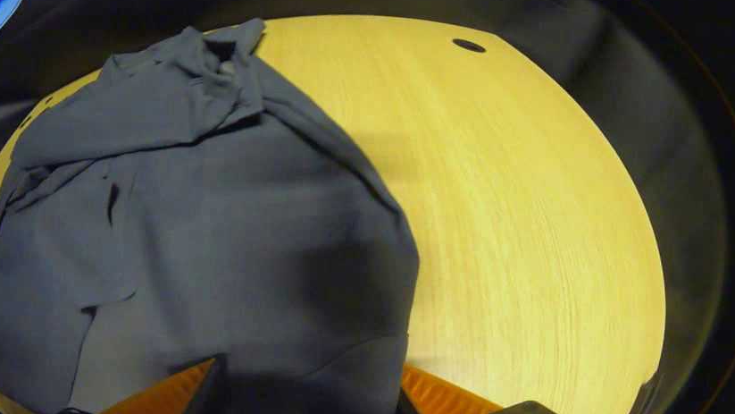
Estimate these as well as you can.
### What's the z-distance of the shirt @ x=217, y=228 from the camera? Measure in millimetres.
168 millimetres

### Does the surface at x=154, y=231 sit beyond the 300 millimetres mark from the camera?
no

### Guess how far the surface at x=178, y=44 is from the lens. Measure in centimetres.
35.3 centimetres

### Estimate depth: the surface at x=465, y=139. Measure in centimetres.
24.7 centimetres

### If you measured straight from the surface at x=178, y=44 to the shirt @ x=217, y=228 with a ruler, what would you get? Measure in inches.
18.0 inches

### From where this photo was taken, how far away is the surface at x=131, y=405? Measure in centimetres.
5.4 centimetres

